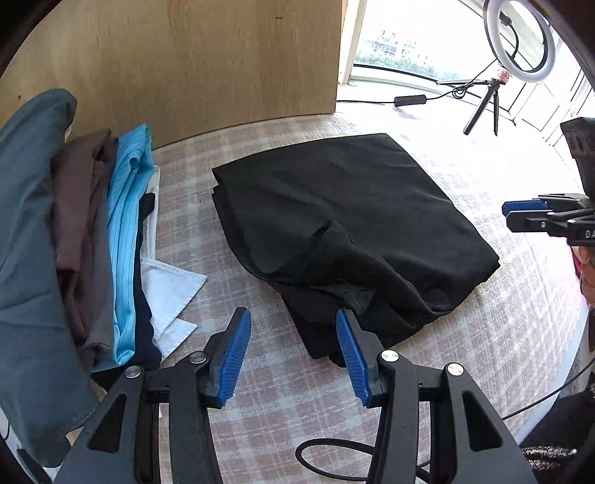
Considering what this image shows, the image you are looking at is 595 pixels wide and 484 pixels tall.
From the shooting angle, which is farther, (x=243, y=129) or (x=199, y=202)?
(x=243, y=129)

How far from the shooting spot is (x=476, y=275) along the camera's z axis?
18.1cm

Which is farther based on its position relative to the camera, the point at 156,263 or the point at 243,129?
the point at 243,129

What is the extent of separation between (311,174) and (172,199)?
152 mm

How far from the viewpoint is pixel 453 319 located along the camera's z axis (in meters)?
0.190

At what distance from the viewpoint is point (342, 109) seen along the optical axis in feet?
1.012

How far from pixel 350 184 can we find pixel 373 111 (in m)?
0.208

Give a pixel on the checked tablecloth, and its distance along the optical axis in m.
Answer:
(268, 410), 0.152 m

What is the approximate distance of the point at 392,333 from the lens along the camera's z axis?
158 millimetres

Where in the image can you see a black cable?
(325,442)

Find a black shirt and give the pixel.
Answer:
[335,227]

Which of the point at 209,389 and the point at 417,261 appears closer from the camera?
the point at 209,389

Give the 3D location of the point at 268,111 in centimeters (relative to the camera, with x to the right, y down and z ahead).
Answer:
(-3.2, -17.8, 25.2)

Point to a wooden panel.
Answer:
[186, 63]

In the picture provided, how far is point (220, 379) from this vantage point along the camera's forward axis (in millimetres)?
67

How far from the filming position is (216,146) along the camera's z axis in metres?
0.256

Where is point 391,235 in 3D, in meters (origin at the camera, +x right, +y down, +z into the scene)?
(0.090, -0.015, 0.198)

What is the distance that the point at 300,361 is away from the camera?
0.170m

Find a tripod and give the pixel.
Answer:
(487, 93)

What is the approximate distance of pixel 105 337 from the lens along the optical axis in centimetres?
9.5

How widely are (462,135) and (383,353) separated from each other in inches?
19.57

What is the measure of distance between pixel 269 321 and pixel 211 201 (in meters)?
0.135
